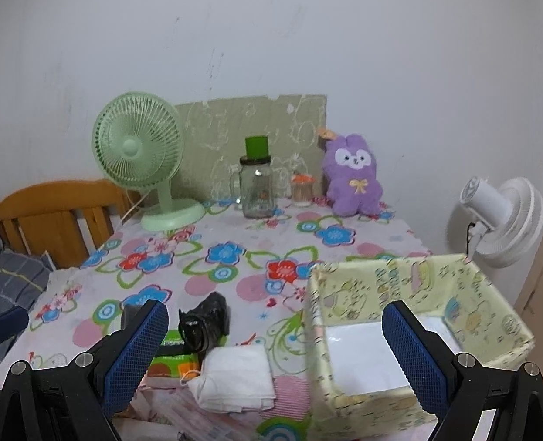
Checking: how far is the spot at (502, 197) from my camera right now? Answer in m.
The spot at (502, 197) sits about 0.549 m away.
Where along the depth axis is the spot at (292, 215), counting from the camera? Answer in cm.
62.9 cm.
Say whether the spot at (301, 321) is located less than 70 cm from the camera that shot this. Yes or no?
yes
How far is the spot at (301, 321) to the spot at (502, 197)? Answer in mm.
Roughly 683 mm.
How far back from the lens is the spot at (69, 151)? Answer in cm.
Roughly 68.7 cm from the viewpoint.
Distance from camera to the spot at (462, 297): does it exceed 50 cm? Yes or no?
no
